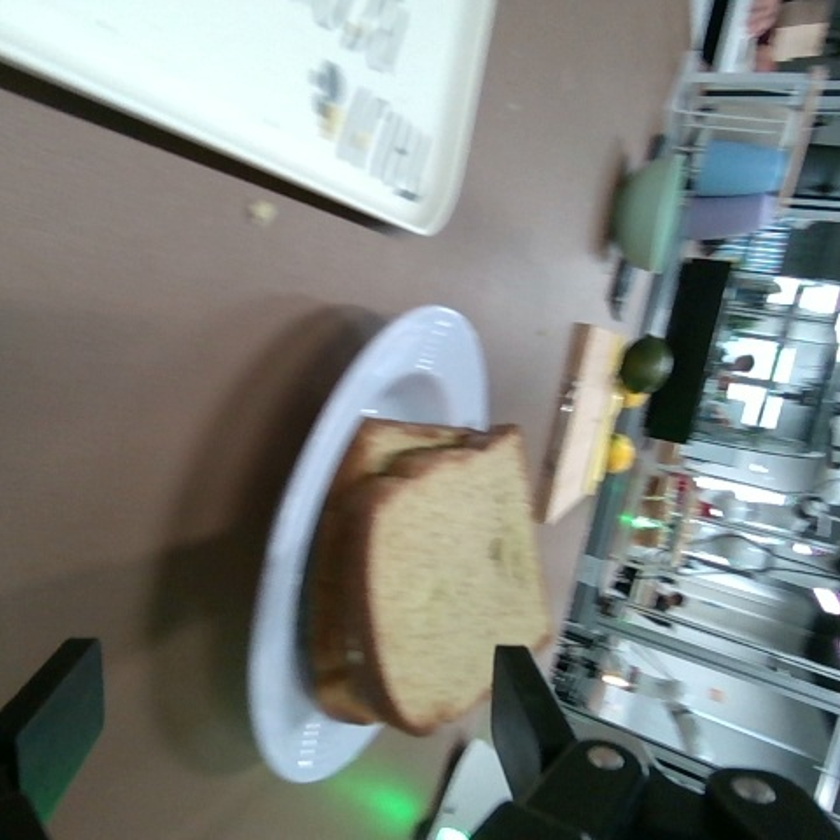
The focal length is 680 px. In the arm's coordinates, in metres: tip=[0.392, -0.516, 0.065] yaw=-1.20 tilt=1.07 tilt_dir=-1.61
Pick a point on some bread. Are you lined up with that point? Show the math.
Bread: pixel (424, 573)
Spot straight below the gripper: (88, 588)
Gap right in the image ~ 0.106 m
Gap up in the image ~ -0.042 m, after correcting for the viewing angle (in raw pixels, the point is above the landing spot)
Image right, in the arm's axes = (cos(yaw), sin(yaw)) = (cos(-1.20), sin(-1.20)) = (0.362, -0.932)
Image up, in the arm's axes = (-sin(yaw), cos(yaw)) = (0.932, 0.362)
Move = gap right * image right + gap up * image up = 0.106 * (0.362, -0.932) + (-0.042) * (0.932, 0.362) = (-0.001, -0.114) m
Goal = tip + move = (0.392, -0.516) + (-0.001, -0.114) = (0.391, -0.630) m
Distance to move = sqrt((-0.001)**2 + (-0.114)**2) = 0.114 m
Lined up (within 0.02 m)? 0.114 >= 0.02, so no
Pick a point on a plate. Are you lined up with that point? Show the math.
Plate: pixel (419, 371)
Spot straight below the gripper: (88, 588)
Gap right in the image ~ 0.165 m
Gap up in the image ~ 0.017 m
Image right, in the arm's axes = (cos(yaw), sin(yaw)) = (cos(-1.20), sin(-1.20)) = (0.362, -0.932)
Image up, in the arm's axes = (-sin(yaw), cos(yaw)) = (0.932, 0.362)
Move = gap right * image right + gap up * image up = 0.165 * (0.362, -0.932) + 0.017 * (0.932, 0.362) = (0.076, -0.148) m
Goal = tip + move = (0.392, -0.516) + (0.076, -0.148) = (0.468, -0.664) m
Distance to move = sqrt(0.076**2 + (-0.148)**2) = 0.166 m
Lined up (within 0.02 m)? 0.166 >= 0.02, so no
